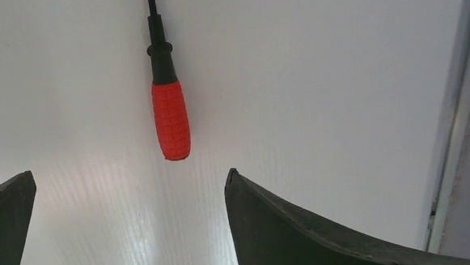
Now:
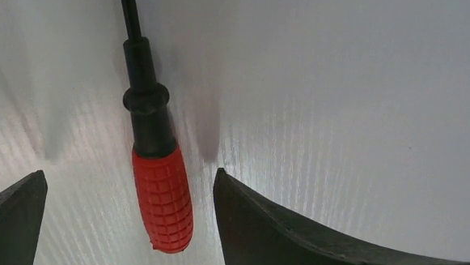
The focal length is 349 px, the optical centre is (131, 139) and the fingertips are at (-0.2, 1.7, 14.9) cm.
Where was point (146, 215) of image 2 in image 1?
[159, 125]
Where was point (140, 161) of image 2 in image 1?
[156, 87]
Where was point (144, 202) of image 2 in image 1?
[158, 115]
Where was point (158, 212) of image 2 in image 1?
[167, 123]
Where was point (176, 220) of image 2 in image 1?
[179, 129]
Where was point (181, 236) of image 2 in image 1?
[182, 144]
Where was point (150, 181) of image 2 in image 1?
[163, 100]
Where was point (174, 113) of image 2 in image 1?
[176, 62]
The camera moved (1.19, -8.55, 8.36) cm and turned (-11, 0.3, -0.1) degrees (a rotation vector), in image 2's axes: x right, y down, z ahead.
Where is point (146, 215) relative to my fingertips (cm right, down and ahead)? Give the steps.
In image 1: (159, 125)
Lens distortion: small
Corrected for the turn = (159, 125) rotated by (11, -0.3, 0.1) degrees = (158, 57)
Shift in y = 57 - 215 = -158 px
Pixels from centre = 57 - 139 = -82 px
Depth = (focal length * move down - pixels from centre * move ahead) / shift = (349 * (-8.55) - (-82) * 8.36) / (-158) = (-2983.95 - (-685.52)) / (-158) = -2298.43 / (-158) = 14.5 cm
Right of the camera = (x - centre x) * depth / focal length = (146 - 131) * 14.5 / 349 = 0.6 cm
Down from the camera = (y - centre y) * depth / focal length = (215 - 139) * 14.5 / 349 = 3.2 cm
Offset = (right, down, depth) - fingertips = (0.6, 3.2, 14.5) - (-0.2, 1.7, 14.9) = (0.8, 1.5, -0.4) cm
Between the fingers? yes
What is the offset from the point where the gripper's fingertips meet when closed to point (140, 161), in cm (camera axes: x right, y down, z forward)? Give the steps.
In image 1: (156, 87)
Lens distortion: small
Corrected for the turn = (156, 87) rotated by (11, -0.3, 0.1) degrees = (155, 16)
Shift in y = 16 - 161 = -145 px
Pixels from centre = 16 - 139 = -123 px
Depth = (focal length * move down - pixels from centre * move ahead) / shift = (349 * (-8.55) - (-123) * 8.36) / (-145) = (-2983.95 - (-1028.28)) / (-145) = -1955.67 / (-145) = 13.5 cm
Right of the camera = (x - centre x) * depth / focal length = (140 - 131) * 13.5 / 349 = 0.3 cm
Down from the camera = (y - centre y) * depth / focal length = (161 - 139) * 13.5 / 349 = 0.9 cm
Offset = (right, down, depth) - fingertips = (0.3, 0.9, 13.5) - (-0.2, 1.7, 14.9) = (0.5, -0.8, -1.4) cm
Between the fingers? maybe
